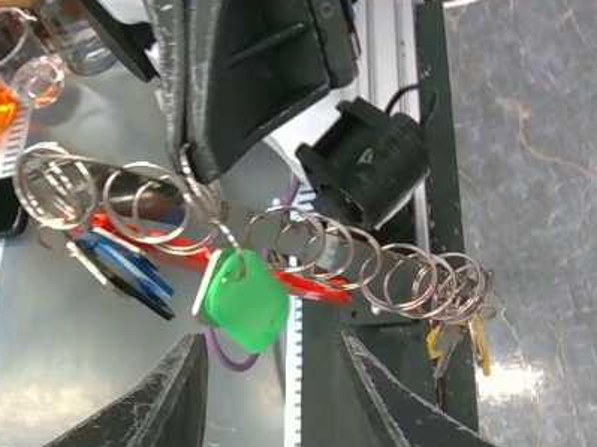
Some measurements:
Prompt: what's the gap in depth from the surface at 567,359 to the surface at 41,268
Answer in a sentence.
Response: From the camera, the surface at 41,268 is more distant than the surface at 567,359 by 189 millimetres.

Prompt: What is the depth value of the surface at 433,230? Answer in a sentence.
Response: In camera coordinates, the surface at 433,230 has a depth of 584 millimetres.

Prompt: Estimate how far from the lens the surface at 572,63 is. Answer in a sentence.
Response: The surface at 572,63 has a depth from the camera of 613 millimetres.

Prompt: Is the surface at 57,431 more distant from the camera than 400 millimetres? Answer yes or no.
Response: yes

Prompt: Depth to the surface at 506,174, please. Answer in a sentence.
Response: The surface at 506,174 lies at roughly 582 millimetres from the camera.

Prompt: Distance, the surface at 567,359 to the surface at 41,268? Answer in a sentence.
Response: The distance of the surface at 567,359 from the surface at 41,268 is about 526 millimetres.

